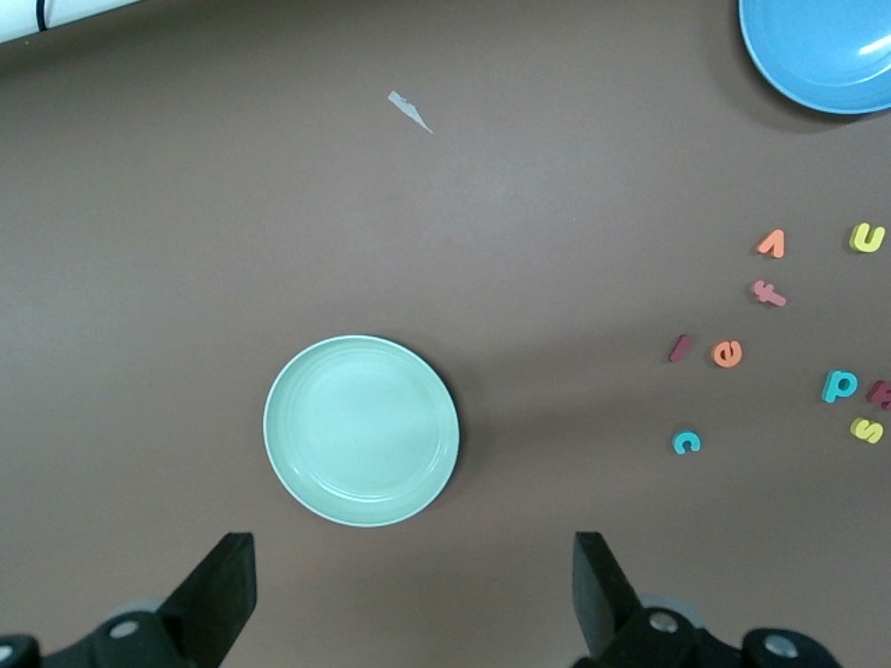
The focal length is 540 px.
Is the blue plate at (359, 420) to the gripper's left or to its right? Tell me briefly.
Looks like left.
How far is it, along the gripper's heading, from the fingertips to the blue plate at (359, 420)? Give it in cm. No need to be exact. Tell me briefly.
39 cm ahead.
